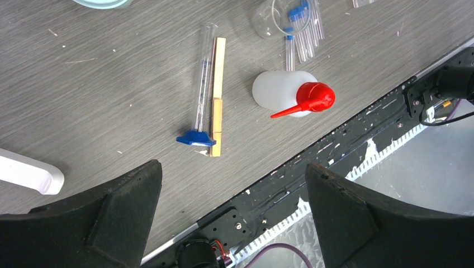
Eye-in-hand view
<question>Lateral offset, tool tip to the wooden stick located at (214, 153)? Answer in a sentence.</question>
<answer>The sideways correction needed to align the end effector with the wooden stick located at (214, 153) is 1.2 inches to the left.</answer>
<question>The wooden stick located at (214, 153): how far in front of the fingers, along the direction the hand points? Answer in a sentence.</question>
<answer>Looking down the gripper's axis, the fingertips are behind the wooden stick located at (214, 153) by 5.4 inches.</answer>
